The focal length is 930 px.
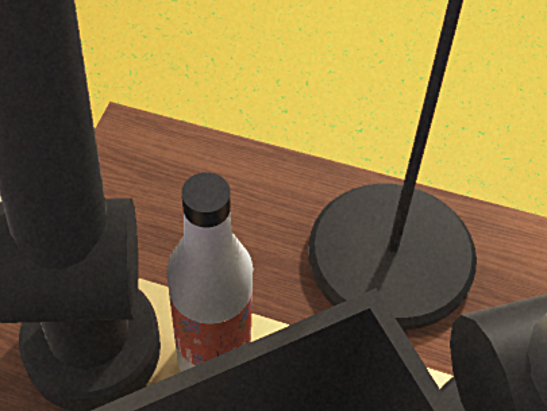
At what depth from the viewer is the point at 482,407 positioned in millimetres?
588

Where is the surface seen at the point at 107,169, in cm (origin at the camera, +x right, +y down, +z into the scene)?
(-15.5, -3.4, 86.1)

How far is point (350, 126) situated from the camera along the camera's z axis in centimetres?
181.8

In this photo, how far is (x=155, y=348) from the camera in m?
0.727

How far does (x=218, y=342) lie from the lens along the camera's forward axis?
0.670 meters

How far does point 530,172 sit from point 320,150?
393mm

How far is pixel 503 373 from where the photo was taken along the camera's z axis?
1.786 feet

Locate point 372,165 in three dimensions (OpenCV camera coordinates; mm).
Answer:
(186, -76, 1766)

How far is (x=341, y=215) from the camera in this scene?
2.684ft

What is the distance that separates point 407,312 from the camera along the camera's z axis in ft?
2.512

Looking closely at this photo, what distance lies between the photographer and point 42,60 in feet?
1.578

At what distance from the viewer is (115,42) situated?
192.8 cm

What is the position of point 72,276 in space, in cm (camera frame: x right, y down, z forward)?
(-13.1, 4.6, 59.8)

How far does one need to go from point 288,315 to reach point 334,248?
7.1 cm
